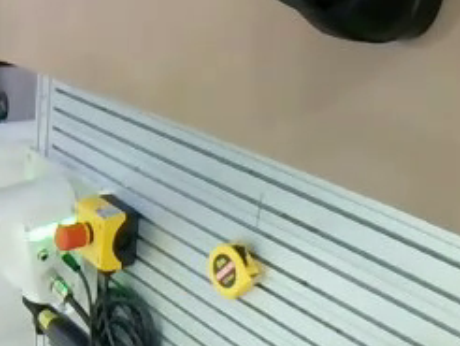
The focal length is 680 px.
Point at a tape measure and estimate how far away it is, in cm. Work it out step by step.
Pixel: (234, 272)
Edges: (217, 247), (246, 290)
Span in pixels = sqrt((246 - 217)**2 + (290 - 247)**2) = 52 px
True span ~ 6.1 cm
Depth = focal length * true span / span in pixels = 680 * 6.1 / 52 = 79.8 cm
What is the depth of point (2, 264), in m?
0.904
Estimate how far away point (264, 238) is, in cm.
73.7
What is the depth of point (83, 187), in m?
0.968
